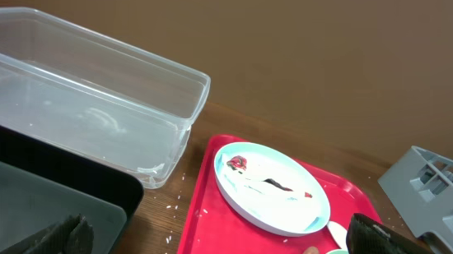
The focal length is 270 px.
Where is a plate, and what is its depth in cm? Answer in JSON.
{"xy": [271, 190], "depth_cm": 41.2}
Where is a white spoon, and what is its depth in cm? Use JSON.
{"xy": [337, 230], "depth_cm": 37.8}
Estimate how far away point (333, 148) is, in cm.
64.8
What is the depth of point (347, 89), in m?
0.586
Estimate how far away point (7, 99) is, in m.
0.357
